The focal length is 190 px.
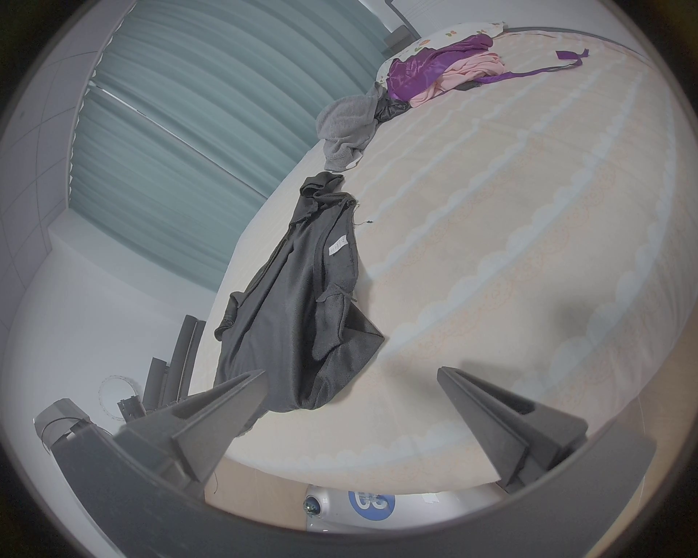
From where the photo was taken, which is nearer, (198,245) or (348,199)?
(348,199)

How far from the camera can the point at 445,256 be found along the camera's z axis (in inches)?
5.63

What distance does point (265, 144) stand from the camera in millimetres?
1212

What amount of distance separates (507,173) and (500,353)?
15.5cm

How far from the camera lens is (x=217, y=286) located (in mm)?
2229

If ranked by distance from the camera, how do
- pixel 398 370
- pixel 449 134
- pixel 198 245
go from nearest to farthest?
pixel 398 370
pixel 449 134
pixel 198 245

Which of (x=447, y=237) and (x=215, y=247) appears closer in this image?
(x=447, y=237)

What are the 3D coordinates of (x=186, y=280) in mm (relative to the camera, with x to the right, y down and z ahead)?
(-2163, 22, 2031)

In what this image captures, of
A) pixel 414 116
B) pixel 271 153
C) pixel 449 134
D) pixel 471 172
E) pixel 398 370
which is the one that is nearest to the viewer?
pixel 398 370

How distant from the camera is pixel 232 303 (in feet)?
1.591

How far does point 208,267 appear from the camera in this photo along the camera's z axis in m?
1.973

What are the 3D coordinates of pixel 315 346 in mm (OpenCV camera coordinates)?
(-31, 64, 173)

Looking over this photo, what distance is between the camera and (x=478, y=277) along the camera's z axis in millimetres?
117

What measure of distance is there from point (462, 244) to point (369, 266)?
98 millimetres

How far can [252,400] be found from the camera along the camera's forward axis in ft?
0.239

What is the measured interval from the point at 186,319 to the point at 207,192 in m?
1.543

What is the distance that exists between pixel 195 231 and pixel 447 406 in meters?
2.324

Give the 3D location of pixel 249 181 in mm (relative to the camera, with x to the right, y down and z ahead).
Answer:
(-861, -844, 1401)

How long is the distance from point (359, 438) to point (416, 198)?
0.786 feet

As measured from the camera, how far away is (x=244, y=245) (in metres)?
0.962

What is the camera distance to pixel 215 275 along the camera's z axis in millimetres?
2096

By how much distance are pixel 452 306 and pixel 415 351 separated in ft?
0.136

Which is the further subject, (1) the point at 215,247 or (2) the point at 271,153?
(1) the point at 215,247
